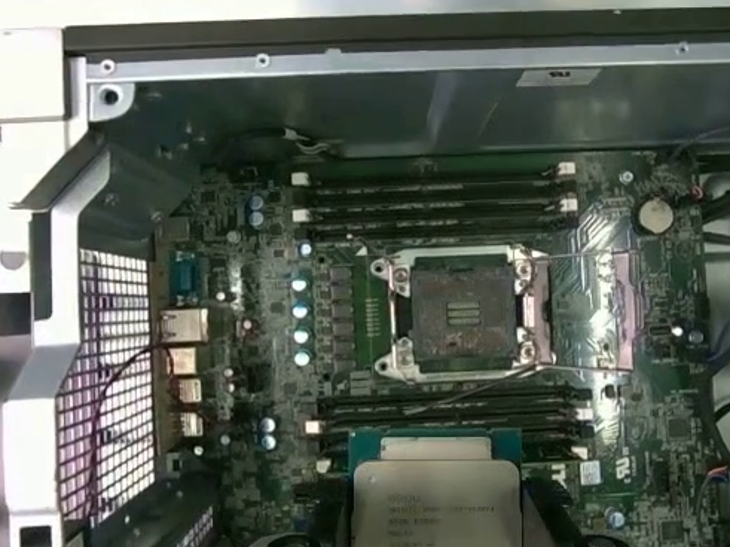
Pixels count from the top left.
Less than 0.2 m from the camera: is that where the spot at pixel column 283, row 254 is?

No.

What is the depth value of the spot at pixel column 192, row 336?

0.310 m.

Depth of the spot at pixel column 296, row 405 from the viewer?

0.336 m.

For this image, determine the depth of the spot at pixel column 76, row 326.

0.205 m.

